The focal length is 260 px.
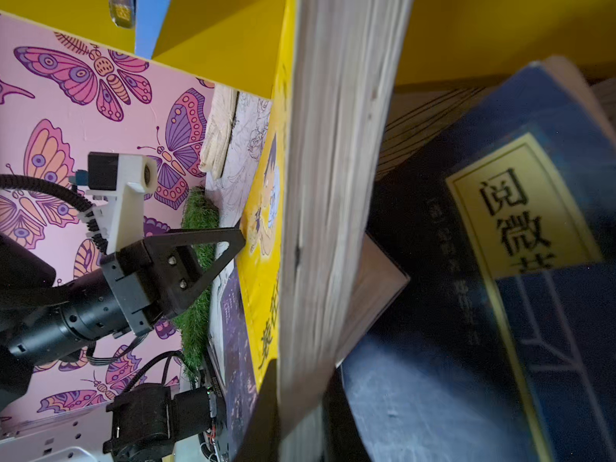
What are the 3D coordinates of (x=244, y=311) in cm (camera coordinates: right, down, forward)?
(-5.3, 6.2, 21.5)

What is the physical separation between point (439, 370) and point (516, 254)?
5.0cm

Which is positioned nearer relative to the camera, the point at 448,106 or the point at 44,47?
the point at 448,106

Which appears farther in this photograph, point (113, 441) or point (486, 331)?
point (113, 441)

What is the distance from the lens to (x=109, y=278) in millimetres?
189

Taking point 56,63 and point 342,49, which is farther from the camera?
point 56,63

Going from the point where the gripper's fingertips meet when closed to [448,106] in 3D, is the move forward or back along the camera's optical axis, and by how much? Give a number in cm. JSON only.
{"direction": "forward", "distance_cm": 4.8}

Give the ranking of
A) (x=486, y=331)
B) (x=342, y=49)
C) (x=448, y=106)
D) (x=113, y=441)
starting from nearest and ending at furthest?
(x=342, y=49) → (x=486, y=331) → (x=448, y=106) → (x=113, y=441)

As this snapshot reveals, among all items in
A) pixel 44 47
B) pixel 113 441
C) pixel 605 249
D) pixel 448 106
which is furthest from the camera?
pixel 44 47

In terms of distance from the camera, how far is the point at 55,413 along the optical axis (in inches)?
24.05

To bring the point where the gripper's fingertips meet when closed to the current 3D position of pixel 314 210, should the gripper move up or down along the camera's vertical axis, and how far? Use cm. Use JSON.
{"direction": "up", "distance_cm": 5.3}

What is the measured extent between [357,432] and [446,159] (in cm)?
8.9

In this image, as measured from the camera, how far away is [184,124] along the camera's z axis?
1.931 ft

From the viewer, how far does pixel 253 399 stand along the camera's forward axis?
0.199 m

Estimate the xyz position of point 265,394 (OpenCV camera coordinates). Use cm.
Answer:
(-1.3, 4.4, 7.6)

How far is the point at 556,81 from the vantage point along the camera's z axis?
7.0 centimetres

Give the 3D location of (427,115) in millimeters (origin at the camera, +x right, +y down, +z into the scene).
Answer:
(69, -63, 153)

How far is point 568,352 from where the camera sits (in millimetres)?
78

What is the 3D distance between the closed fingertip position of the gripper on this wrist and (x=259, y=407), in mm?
26

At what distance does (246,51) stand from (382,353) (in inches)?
11.16

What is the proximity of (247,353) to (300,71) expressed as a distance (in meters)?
0.216

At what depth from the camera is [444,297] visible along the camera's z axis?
0.346 feet

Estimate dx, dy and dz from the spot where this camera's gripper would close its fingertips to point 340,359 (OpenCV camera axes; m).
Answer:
(0.017, -0.002, 0.007)

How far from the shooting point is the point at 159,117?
1.829ft

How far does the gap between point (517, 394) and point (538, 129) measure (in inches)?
3.02

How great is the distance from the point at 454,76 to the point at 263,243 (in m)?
0.144

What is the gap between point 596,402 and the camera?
2.90 inches
